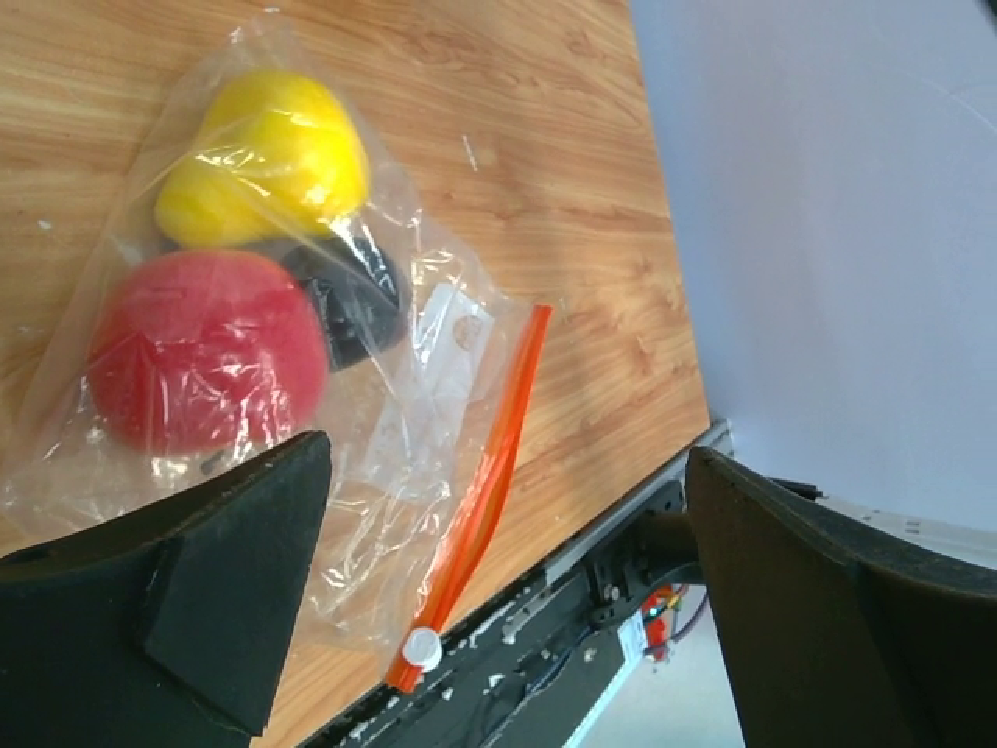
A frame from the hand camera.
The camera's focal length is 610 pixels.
> Is the red fruit at (209, 343) farther from the camera than the orange zip strip? Answer farther if so, closer if not.
Options: closer | farther
closer
> Where the red fruit at (209, 343) currently is, that's where the yellow fruit at (274, 164) should go; what's the move in the camera's left/right, up/down and forward/back directions?
Options: left by 0.4 centimeters / down by 7.1 centimeters / back by 4.3 centimeters | left by 0.4 centimeters / up by 7.1 centimeters / back by 4.3 centimeters
left by 0.4 centimeters / down by 7.1 centimeters / back by 4.3 centimeters
> in the frame, does the orange zip strip sit left or right of the red fruit at (209, 343)?
Options: right | left
right
> in the picture, is the orange zip strip down or up relative to the yellow fruit at (274, 164)?
Options: up | down
down
